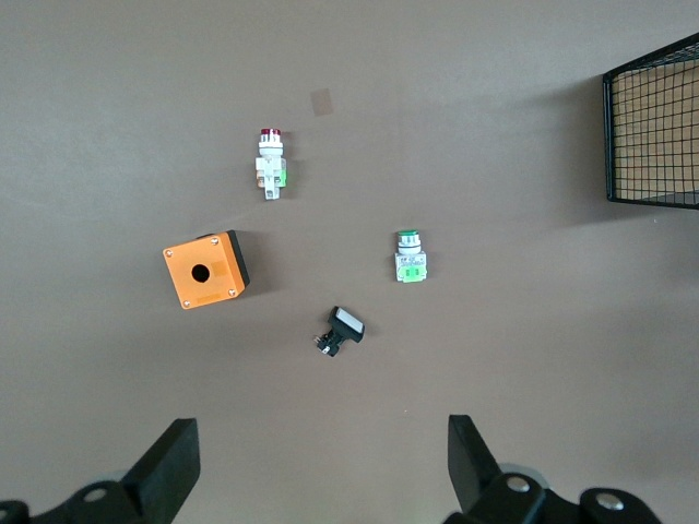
If someone viewed this photo upside down, would the green-capped switch at x=407, y=258 look lower than the red button at x=271, y=164 to them? no
To push the red button at x=271, y=164 away from the green-capped switch at x=407, y=258, which side of the red button at x=271, y=164 does my hand go on, left or right, from the camera's view? right
From the camera's view, does the red button at x=271, y=164 add to the count of things on the gripper's left side? yes
